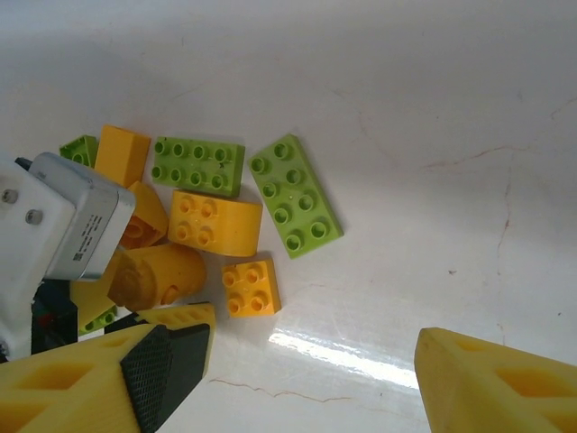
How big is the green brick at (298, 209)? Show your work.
Physical size ≈ 6.2 cm
Endpoints: (268, 146), (317, 246)
Size in the image = √((317 − 268)² + (246 − 146)²) = 111 px
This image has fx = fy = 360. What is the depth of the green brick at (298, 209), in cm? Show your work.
Distance = focal length × physical size ÷ size in the image = 360 × 6.2 ÷ 111 = 20.1 cm
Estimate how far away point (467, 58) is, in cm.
16.7
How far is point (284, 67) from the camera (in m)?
0.206
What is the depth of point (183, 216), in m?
0.216
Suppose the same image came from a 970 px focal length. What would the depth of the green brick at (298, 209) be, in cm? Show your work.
Distance = focal length × physical size ÷ size in the image = 970 × 6.2 ÷ 111 = 54.2 cm
